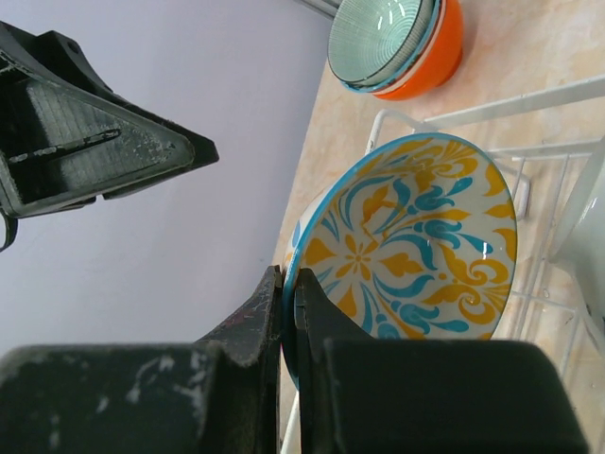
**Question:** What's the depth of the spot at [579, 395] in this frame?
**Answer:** 209 mm.

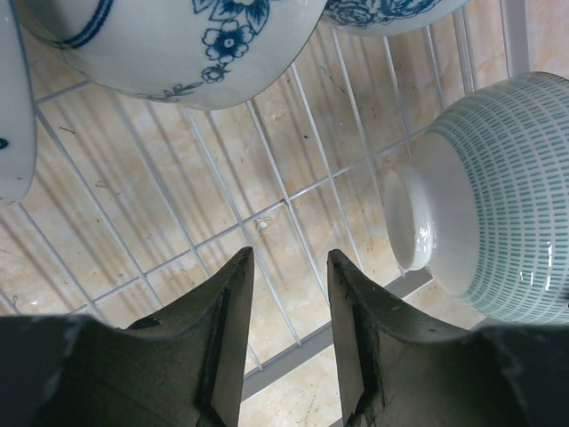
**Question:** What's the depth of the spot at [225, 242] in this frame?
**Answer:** 223 mm.

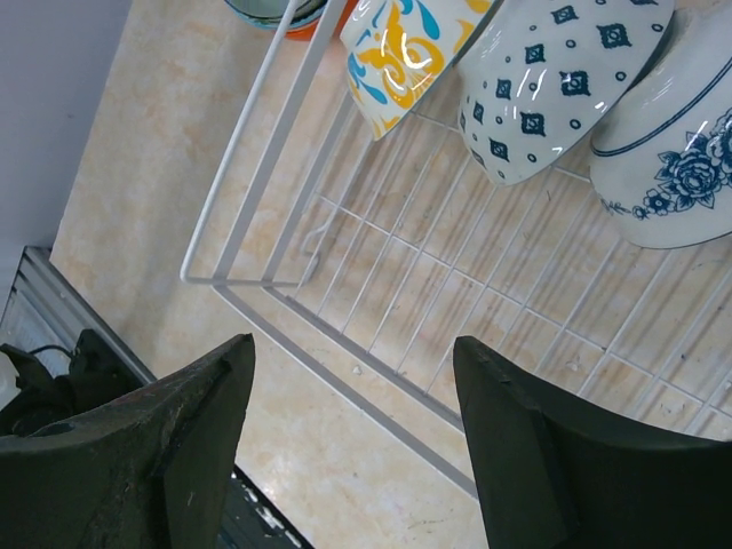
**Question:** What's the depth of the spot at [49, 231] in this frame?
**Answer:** 692 mm.

